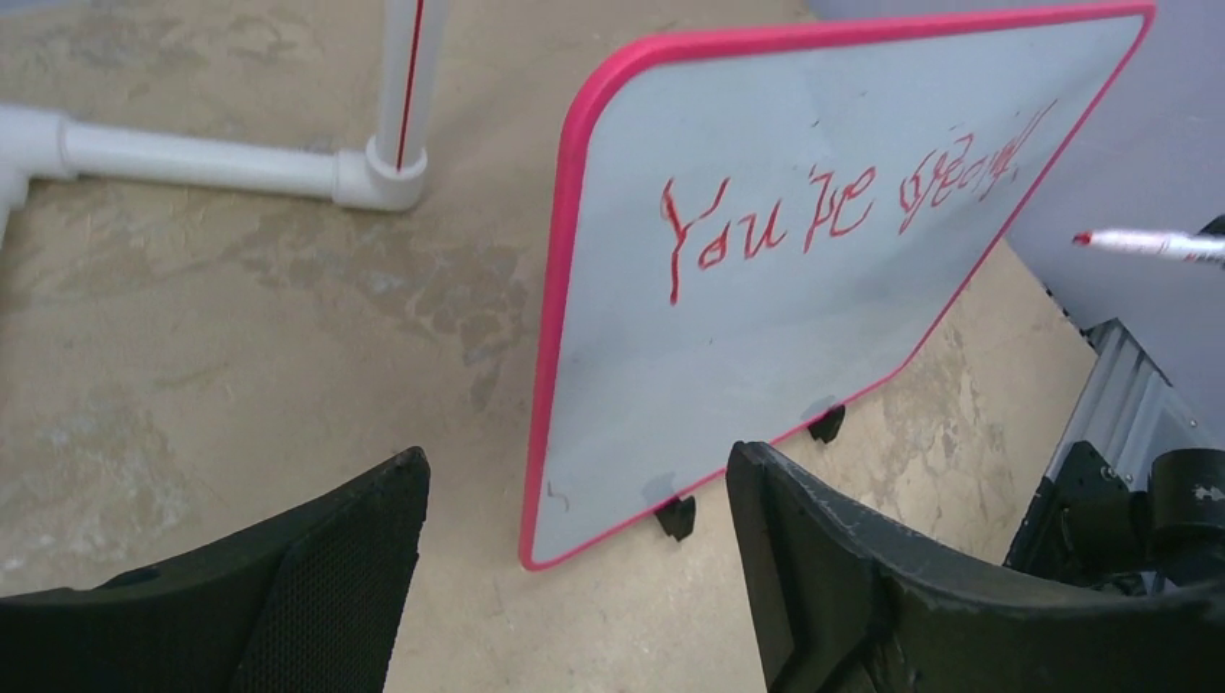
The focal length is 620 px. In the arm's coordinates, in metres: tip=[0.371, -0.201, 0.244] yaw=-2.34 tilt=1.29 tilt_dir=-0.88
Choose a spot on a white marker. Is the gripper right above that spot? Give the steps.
White marker: at (1172, 244)
Where the gripper would land: (453, 555)
Offset right in the image ≈ 0.221 m
Offset up in the image ≈ 0.096 m
Image right, in the arm's axes = (cos(yaw), sin(yaw)) = (cos(-2.34), sin(-2.34)) = (-0.696, -0.718)
Image up, in the arm's axes = (-sin(yaw), cos(yaw)) = (0.718, -0.696)
Move = offset right × image right + offset up × image up = 0.221 × (-0.696, -0.718) + 0.096 × (0.718, -0.696) = (-0.085, -0.225) m
New position = tip + move = (0.371, -0.201) + (-0.085, -0.225) = (0.286, -0.426) m
Distance to move = √((-0.085)² + (-0.225)²) = 0.241 m
Lined up (within 0.02 m)? 0.241 ≥ 0.02, so no
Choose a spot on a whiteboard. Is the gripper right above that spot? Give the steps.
Whiteboard: at (802, 165)
Where the gripper would land: (453, 555)
Offset right in the image ≈ 0.077 m
Offset up in the image ≈ 0.113 m
Image right, in the arm's axes = (cos(yaw), sin(yaw)) = (cos(-2.34), sin(-2.34)) = (-0.696, -0.718)
Image up, in the arm's axes = (-sin(yaw), cos(yaw)) = (0.718, -0.696)
Move = offset right × image right + offset up × image up = 0.077 × (-0.696, -0.718) + 0.113 × (0.718, -0.696) = (0.028, -0.134) m
New position = tip + move = (0.371, -0.201) + (0.028, -0.134) = (0.399, -0.335) m
Distance to move = √(0.028² + (-0.134)²) = 0.137 m
Lined up (within 0.02 m)? 0.137 ≥ 0.02, so no
